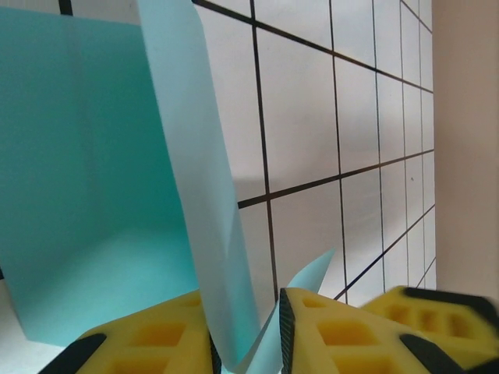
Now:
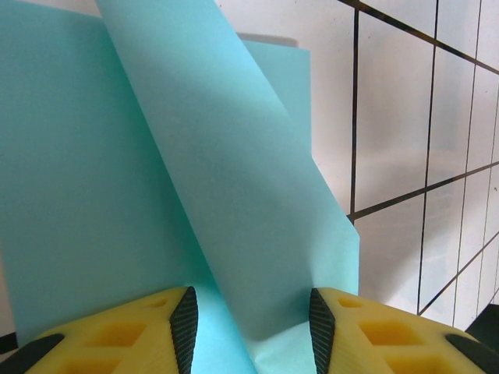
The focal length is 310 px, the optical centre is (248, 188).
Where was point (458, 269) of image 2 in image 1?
[384, 249]
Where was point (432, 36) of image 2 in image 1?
[329, 48]
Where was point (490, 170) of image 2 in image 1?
[405, 162]
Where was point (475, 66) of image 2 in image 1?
[376, 74]
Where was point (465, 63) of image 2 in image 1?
[365, 71]
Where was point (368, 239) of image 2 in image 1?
[286, 217]
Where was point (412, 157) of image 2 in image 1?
[323, 148]
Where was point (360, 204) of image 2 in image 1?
[276, 186]
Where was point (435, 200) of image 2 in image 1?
[351, 186]
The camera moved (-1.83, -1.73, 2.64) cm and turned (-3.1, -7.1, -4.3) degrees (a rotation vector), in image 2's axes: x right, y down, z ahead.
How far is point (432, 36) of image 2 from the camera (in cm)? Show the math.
Match in image 1: (329, 48)
Lens distortion: small
With the camera's turn undone = (329, 48) rotated by (3.1, 7.1, 4.3) degrees = (386, 29)
Disparity in x = 386 - 432 = -46 px
Pixels from centre = 386 - 248 = 138 px
Depth = (focal length * move right - pixels from centre * move ahead) / disparity = (310 * (-1.83) - 138 * 2.64) / (-46) = (-567.3 - 364.32) / (-46) = -931.62 / (-46) = 20.3 cm
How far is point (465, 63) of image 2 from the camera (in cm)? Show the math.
Match in image 1: (365, 71)
Lens distortion: small
With the camera's turn undone = (365, 71) rotated by (3.1, 7.1, 4.3) degrees = (425, 55)
Disparity in x = 425 - 465 = -40 px
Pixels from centre = 425 - 248 = 177 px
Depth = (focal length * move right - pixels from centre * move ahead) / disparity = (310 * (-1.83) - 177 * 2.64) / (-40) = (-567.3 - 467.28) / (-40) = -1034.58 / (-40) = 25.9 cm
